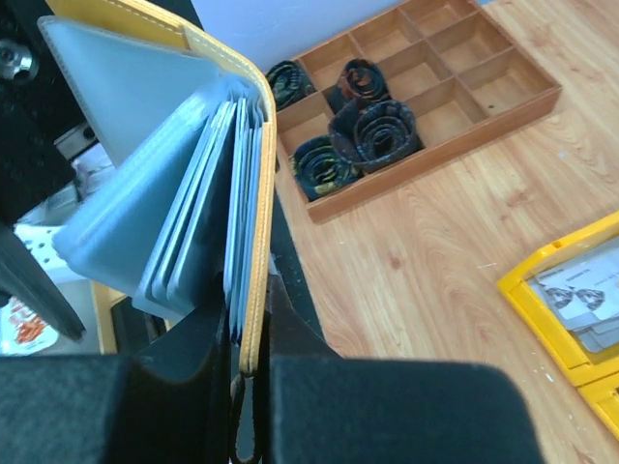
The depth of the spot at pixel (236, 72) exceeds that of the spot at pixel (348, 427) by 7.7 centimeters.
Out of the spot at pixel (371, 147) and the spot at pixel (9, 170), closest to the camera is the spot at pixel (9, 170).
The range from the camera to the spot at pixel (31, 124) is 15.7 centimeters.
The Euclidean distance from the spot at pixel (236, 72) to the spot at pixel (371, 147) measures 47.3 centimeters.
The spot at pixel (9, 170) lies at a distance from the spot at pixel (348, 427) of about 18.4 centimeters.
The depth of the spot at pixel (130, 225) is 10.4 centimeters.
